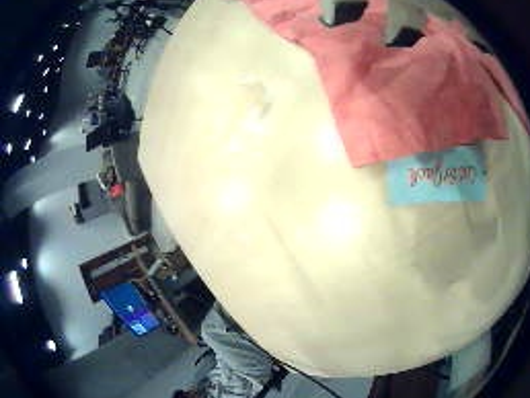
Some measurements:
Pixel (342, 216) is 0.0 centimeters above the tabletop.
